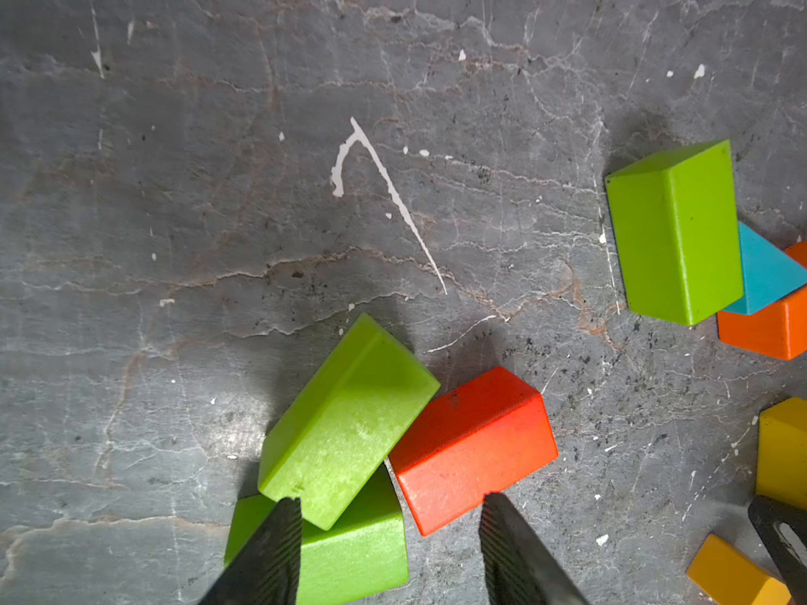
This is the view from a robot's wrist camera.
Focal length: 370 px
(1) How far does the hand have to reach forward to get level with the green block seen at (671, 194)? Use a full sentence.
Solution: The remaining forward travel before the fingers are even with the green block seen at (671, 194) is 7 centimeters.
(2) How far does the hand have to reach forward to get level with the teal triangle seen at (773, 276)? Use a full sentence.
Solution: The remaining forward travel before the fingers are even with the teal triangle seen at (773, 276) is 8 centimeters.
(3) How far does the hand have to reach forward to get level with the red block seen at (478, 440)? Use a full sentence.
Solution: The remaining forward travel before the fingers are even with the red block seen at (478, 440) is 4 centimeters.
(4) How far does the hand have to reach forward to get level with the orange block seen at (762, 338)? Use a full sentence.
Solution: The remaining forward travel before the fingers are even with the orange block seen at (762, 338) is 9 centimeters.
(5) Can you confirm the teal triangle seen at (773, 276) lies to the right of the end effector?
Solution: yes
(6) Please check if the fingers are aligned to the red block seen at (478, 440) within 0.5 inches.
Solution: no
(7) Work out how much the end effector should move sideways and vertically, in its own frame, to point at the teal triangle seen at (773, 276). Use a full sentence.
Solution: To line the gripper up with the teal triangle seen at (773, 276) in its own frame, it should move 16 centimeters right and 3 centimeters up.
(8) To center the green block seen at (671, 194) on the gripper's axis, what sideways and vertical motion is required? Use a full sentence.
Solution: Aligning the claw with the green block seen at (671, 194) in the gripper's frame takes 10 centimeters right and 7 centimeters up.
